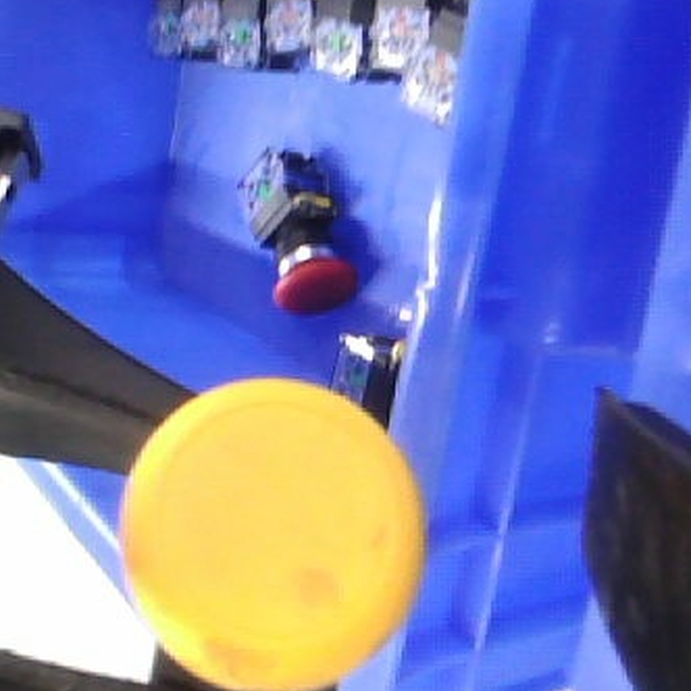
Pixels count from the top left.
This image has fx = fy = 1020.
In camera depth, does carrying the red-capped button at (319, 286) to the yellow button at (273, 510) take it farther from the lens or closer to the lens?
closer
Which horizontal direction in the frame should the gripper slide to get away from the red-capped button at (319, 286)?
left
